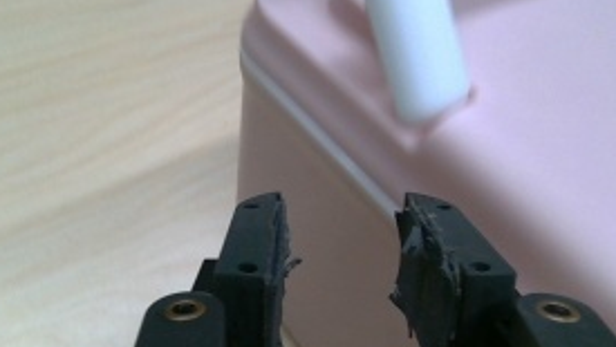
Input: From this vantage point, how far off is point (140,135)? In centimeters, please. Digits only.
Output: 30.3
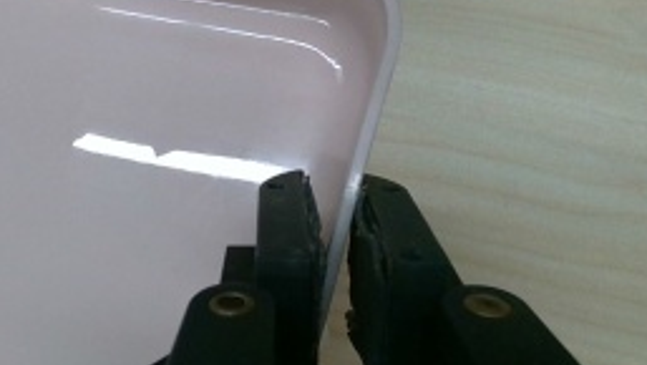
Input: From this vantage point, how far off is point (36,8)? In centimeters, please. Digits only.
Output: 17.4
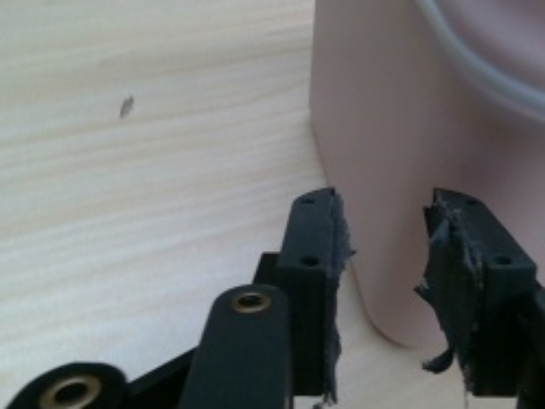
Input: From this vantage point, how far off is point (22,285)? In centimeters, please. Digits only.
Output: 20.1
